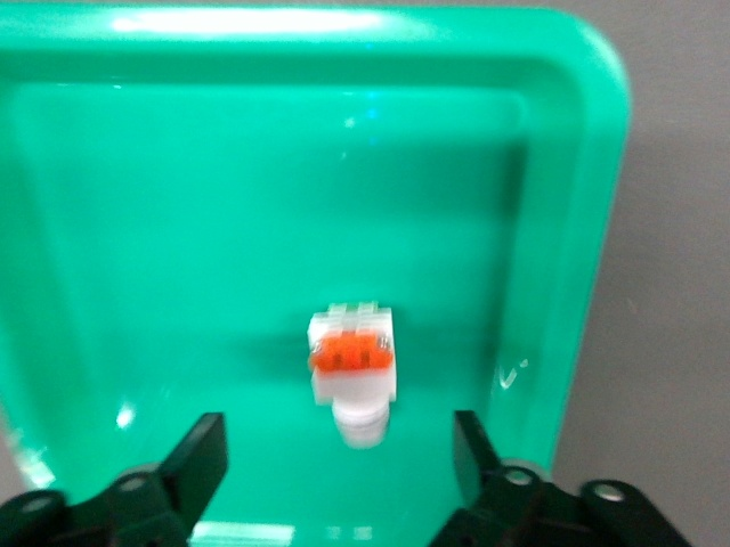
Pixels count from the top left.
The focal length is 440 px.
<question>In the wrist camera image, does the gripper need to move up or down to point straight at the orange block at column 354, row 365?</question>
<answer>up</answer>
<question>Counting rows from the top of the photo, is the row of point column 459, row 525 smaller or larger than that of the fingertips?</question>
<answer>larger</answer>
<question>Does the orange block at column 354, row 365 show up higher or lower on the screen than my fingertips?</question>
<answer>higher</answer>
